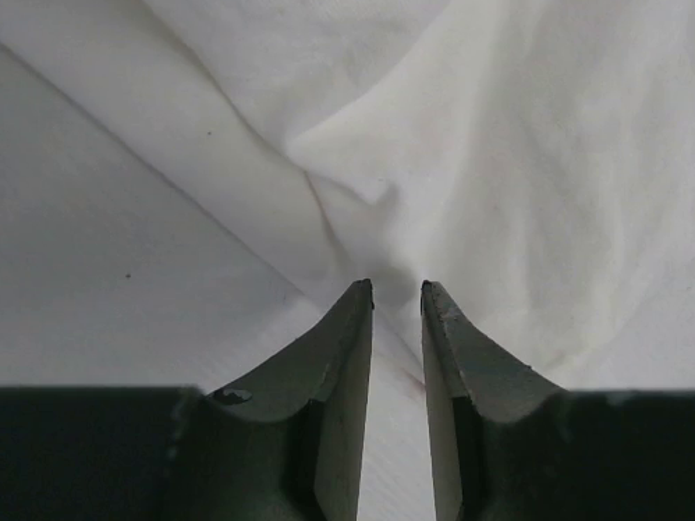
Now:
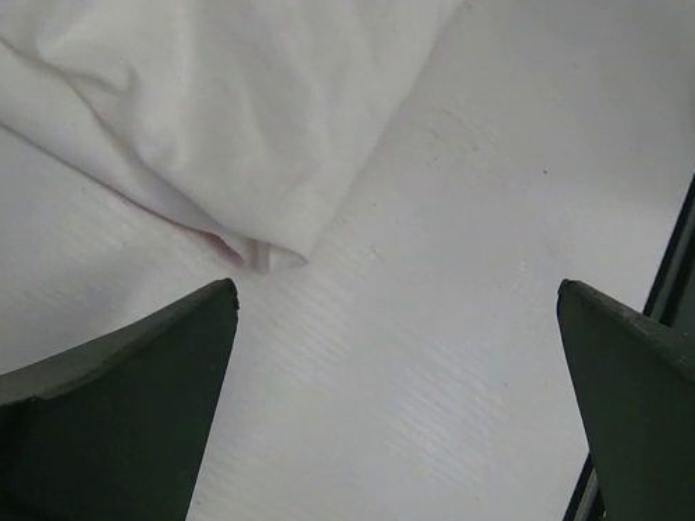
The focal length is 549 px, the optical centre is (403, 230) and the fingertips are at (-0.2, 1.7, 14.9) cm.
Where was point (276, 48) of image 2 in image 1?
[585, 175]
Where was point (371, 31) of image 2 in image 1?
out of view
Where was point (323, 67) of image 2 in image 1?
[636, 208]
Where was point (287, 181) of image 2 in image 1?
[543, 362]
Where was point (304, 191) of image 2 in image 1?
[557, 374]
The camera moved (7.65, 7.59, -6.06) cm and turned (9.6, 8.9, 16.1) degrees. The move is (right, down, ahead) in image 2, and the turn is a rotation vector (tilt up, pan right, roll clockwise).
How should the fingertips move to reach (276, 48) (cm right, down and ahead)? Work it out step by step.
Same point in image 1: (585, 175)
Lens distortion: small
Corrected for the turn = (585, 175) rotated by (-9.6, -8.9, -16.1) degrees = (485, 232)
Shift in x = 485 − 276 = 209 px
Pixels from centre = 485 − 403 = 82 px
Depth = (focal length × move right − pixels from centre × move ahead) ÷ shift = (549 × 7.65 − 82 × (-6.06)) ÷ 209 = (4199.85 − (-496.92)) ÷ 209 = 4696.77 ÷ 209 = 22.5 cm
Right of the camera = (x − centre x) × depth ÷ focal length = (276 − 403) × 22.5 ÷ 549 = -5.2 cm
Down from the camera = (y − centre y) × depth ÷ focal length = (48 − 230) × 22.5 ÷ 549 = -7.5 cm
From the fingertips = (right, down, depth) − fingertips = (-5.2, -7.5, 22.5) − (-0.2, 1.7, 14.9) = (-5.0, -9.2, 7.6) cm
Between the fingers? no
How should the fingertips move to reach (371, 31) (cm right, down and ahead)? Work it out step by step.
Same point in image 1: out of view, so can't triangulate
Depth by eye ≈ 24.5 cm
Right of the camera = (x − centre x) × depth ÷ focal length = (371 − 403) × 24.5 ÷ 549 = -1.4 cm
Down from the camera = (y − centre y) × depth ÷ focal length = (31 − 230) × 24.5 ÷ 549 = -8.9 cm
From the fingertips = (right, down, depth) − fingertips = (-1.4, -8.9, 24.5) − (-0.2, 1.7, 14.9) = (-1.2, -10.6, 9.6) cm
Between the fingers? no
